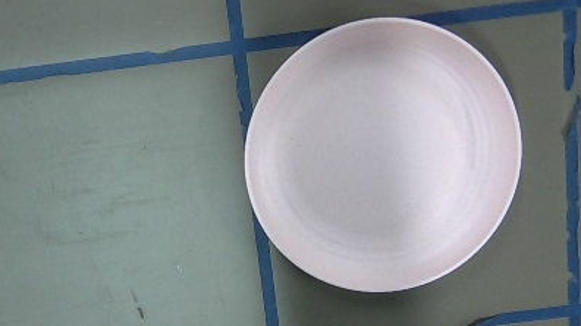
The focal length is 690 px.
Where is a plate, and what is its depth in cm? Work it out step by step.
Pixel: (383, 143)
Endpoints: (245, 154), (520, 154)
Size in pixels = 520 − 245 = 275 px
True size ≈ 19.7 cm
Distance from the camera = focal length × true size / size in pixels = 690 × 19.7 / 275 = 49.4 cm
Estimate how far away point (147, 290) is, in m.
0.537
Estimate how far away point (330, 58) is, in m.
0.488
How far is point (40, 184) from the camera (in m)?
0.517
